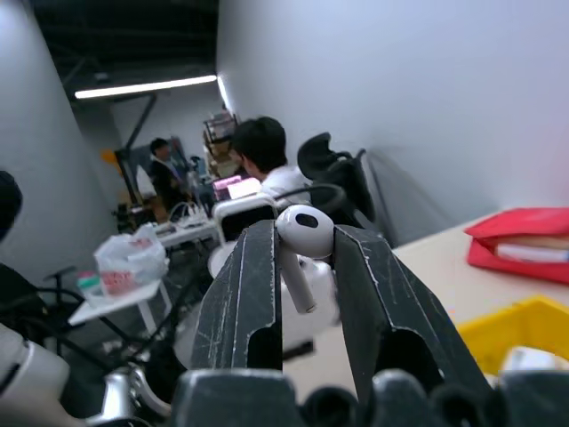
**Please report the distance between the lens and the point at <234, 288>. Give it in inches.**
Measured from the camera, the point at <234, 288> is 2.6 inches away.

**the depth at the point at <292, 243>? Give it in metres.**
The point at <292, 243> is at a depth of 0.098 metres.

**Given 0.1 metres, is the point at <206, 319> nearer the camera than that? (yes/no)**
yes

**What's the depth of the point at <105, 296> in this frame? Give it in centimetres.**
The estimated depth of the point at <105, 296> from the camera is 157.9 centimetres.

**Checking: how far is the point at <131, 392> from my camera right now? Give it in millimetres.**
Along the camera's viewing axis, the point at <131, 392> is 330 millimetres out.

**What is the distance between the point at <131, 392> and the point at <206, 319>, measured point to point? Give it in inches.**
As the crow flies, the point at <131, 392> to the point at <206, 319> is 13.1 inches.

